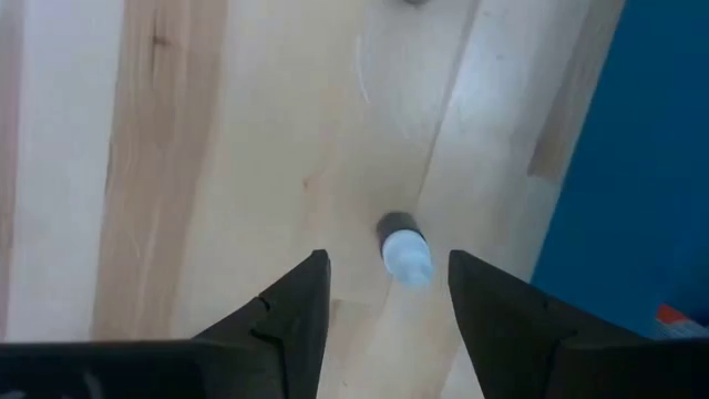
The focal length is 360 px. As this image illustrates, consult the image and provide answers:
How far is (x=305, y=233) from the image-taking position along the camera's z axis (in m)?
0.162

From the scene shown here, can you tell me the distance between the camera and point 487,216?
0.163 m

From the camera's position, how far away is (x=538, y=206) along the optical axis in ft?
0.534

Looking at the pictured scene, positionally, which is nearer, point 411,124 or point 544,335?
point 544,335

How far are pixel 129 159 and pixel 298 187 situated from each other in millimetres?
72

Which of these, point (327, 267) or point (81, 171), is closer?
point (327, 267)

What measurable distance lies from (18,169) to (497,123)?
204mm

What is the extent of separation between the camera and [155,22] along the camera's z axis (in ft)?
0.453

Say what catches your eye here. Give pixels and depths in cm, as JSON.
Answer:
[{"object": "small bottle", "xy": [403, 249], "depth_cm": 13.0}]

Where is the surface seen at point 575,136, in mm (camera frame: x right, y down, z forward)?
(96, -28, 156)

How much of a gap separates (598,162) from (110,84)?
210 millimetres

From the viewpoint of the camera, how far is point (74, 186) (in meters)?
0.153

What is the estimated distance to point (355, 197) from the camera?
0.520ft

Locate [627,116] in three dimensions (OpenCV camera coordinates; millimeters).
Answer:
(118, -37, 154)

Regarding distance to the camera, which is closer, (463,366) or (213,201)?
(213,201)

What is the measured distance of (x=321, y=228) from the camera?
0.161 meters

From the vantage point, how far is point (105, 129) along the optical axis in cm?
14.7

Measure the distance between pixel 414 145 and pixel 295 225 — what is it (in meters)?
0.063
